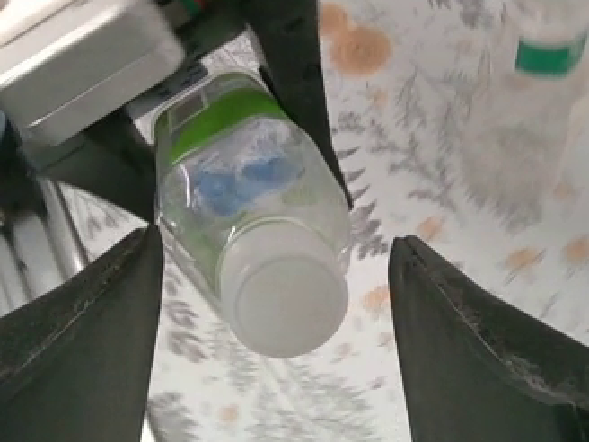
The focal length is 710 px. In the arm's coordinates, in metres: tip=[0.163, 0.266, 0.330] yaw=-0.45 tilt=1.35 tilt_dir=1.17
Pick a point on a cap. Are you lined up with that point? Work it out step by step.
Cap: at (282, 293)
Going straight down, the gripper lands at: (300, 288)
Gap right in the image ≈ -0.004 m
Gap up in the image ≈ -0.001 m
Image right, in the arm's axes = (cos(yaw), sin(yaw)) = (cos(-0.45), sin(-0.45)) = (0.900, -0.435)
Image up, in the arm's axes = (-sin(yaw), cos(yaw)) = (0.435, 0.900)
Move = gap right × image right + gap up × image up = -0.004 × (0.900, -0.435) + (-0.001) × (0.435, 0.900) = (-0.004, 0.001) m
Target = tip + move = (0.163, 0.266) + (-0.004, 0.001) = (0.159, 0.267) m
Length of the move = √((-0.004)² + 0.001²) = 0.004 m
Lined up (within 0.02 m)? 0.004 < 0.02, so yes
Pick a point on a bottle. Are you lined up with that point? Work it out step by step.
Bottle: at (250, 200)
Going straight down, the gripper lands at: (300, 288)
Gap right in the image ≈ -0.015 m
Gap up in the image ≈ 0.029 m
Image right, in the arm's axes = (cos(yaw), sin(yaw)) = (cos(-0.45), sin(-0.45)) = (0.900, -0.435)
Image up, in the arm's axes = (-sin(yaw), cos(yaw)) = (0.435, 0.900)
Move = gap right × image right + gap up × image up = -0.015 × (0.900, -0.435) + 0.029 × (0.435, 0.900) = (-0.001, 0.033) m
Target = tip + move = (0.163, 0.266) + (-0.001, 0.033) = (0.162, 0.299) m
Length of the move = √((-0.001)² + 0.033²) = 0.033 m
Lined up (within 0.02 m)? 0.033 ≥ 0.02, so no
